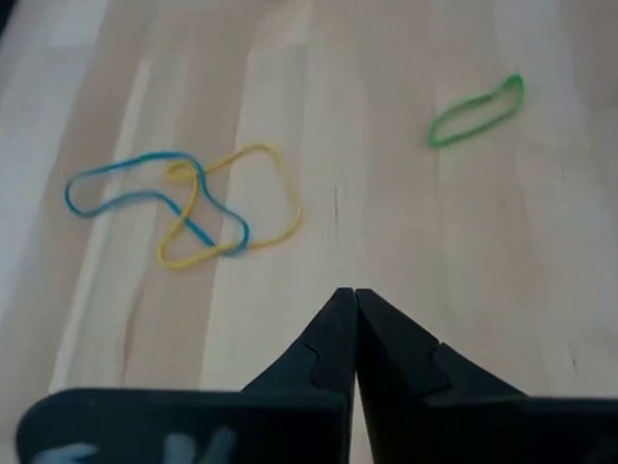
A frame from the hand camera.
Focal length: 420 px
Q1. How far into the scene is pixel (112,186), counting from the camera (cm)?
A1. Roughly 29.8 centimetres from the viewpoint.

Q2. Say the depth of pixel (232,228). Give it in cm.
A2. Looks like 27.1 centimetres.

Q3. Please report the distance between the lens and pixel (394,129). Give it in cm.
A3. Pixel (394,129) sits about 28.4 centimetres away.

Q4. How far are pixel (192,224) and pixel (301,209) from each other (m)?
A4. It comes to 0.073 metres.

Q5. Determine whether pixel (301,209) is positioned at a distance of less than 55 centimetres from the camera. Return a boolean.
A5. True

